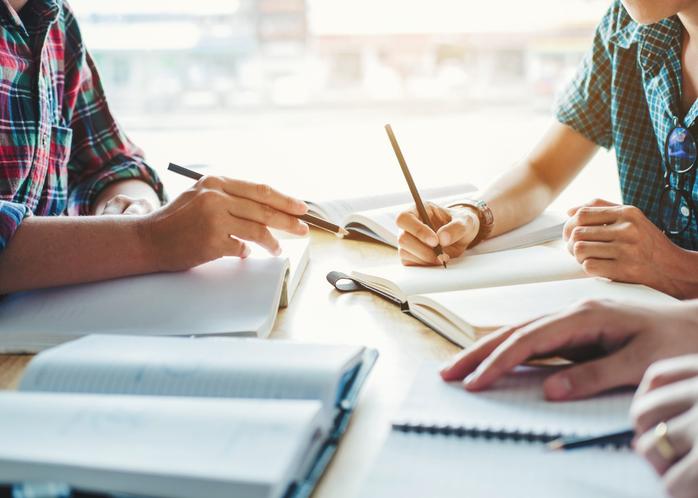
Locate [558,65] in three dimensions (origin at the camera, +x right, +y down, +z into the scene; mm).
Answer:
(1184, -1034, 3143)

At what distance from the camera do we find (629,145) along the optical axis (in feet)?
3.86

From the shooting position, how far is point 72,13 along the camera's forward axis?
120cm

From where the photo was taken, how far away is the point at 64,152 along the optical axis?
112 centimetres

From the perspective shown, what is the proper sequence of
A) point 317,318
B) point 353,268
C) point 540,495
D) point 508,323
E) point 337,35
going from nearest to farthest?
point 540,495 < point 508,323 < point 317,318 < point 353,268 < point 337,35

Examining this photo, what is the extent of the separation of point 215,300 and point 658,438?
50cm

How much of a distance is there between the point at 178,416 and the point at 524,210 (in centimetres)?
87

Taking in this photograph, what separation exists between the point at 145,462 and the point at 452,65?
3.17 meters

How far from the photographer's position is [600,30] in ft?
3.88

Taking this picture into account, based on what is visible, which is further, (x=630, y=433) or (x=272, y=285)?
(x=272, y=285)

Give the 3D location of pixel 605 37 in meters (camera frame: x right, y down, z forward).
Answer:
(0.53, -0.44, 1.16)

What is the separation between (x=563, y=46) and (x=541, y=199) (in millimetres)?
2269

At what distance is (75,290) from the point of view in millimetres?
736

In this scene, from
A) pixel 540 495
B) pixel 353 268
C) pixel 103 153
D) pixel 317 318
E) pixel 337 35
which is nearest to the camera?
pixel 540 495

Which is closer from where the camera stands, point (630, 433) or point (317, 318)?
point (630, 433)

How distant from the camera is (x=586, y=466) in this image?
1.19 feet

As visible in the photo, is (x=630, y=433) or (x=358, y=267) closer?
(x=630, y=433)

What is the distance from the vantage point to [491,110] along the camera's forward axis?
3277mm

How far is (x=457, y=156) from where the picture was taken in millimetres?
2104

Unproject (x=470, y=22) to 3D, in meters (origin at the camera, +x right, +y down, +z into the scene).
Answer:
(0.65, -1.21, 2.97)

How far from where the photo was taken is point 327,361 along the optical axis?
46 cm

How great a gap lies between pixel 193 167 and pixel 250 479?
1595 millimetres

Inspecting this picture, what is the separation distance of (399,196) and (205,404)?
3.01 feet
